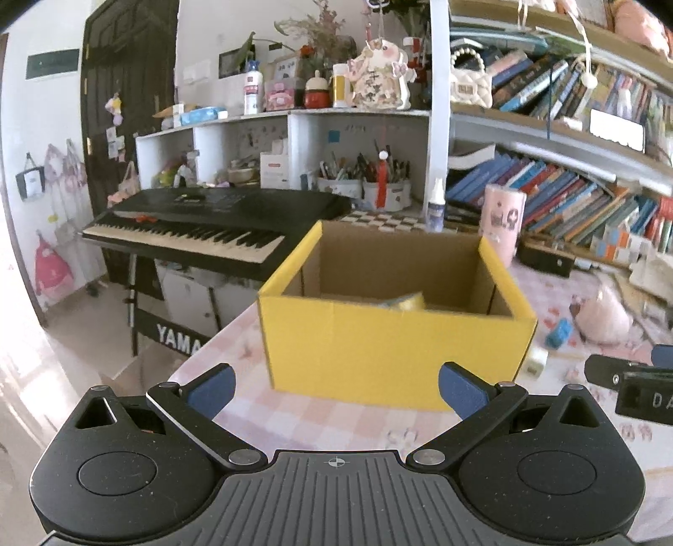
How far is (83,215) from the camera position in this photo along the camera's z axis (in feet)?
5.585

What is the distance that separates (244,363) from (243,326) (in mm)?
76

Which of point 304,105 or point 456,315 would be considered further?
point 304,105

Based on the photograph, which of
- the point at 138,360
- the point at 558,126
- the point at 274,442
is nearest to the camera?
the point at 274,442

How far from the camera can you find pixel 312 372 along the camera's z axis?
0.285m

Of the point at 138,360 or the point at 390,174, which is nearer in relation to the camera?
the point at 390,174

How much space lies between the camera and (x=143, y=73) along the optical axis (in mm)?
1124

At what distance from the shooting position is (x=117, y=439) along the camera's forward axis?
0.181 feet

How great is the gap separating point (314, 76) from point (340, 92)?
0.348ft

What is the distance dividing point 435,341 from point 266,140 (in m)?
1.091

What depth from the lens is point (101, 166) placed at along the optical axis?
1.564 m

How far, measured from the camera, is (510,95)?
1.789 feet

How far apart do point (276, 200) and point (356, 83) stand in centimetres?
36.4

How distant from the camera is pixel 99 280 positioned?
1974 mm

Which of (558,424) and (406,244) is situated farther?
(406,244)

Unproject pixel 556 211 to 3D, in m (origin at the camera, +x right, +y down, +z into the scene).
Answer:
(0.549, -0.198, 0.637)

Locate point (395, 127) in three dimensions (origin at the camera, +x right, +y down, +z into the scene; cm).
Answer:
(18.0, -51.0, 89.0)

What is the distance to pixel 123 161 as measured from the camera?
56.66 inches

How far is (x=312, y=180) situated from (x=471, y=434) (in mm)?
937

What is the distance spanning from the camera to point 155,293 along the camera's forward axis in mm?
1785

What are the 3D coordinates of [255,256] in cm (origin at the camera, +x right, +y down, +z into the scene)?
(-16.1, -6.2, 58.9)

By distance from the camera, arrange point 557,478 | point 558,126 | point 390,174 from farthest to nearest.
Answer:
point 390,174
point 558,126
point 557,478

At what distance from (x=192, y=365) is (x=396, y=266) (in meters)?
0.301
